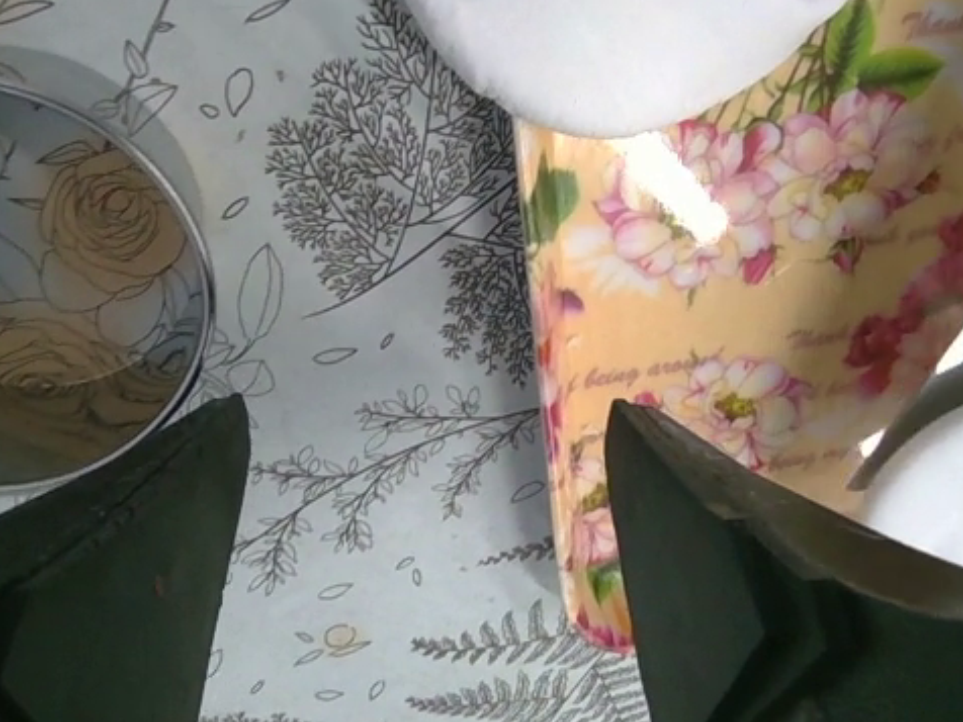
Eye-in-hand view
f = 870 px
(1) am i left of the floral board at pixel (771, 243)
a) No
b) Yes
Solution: b
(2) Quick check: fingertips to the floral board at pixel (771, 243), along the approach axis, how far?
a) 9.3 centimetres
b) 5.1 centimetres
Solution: b
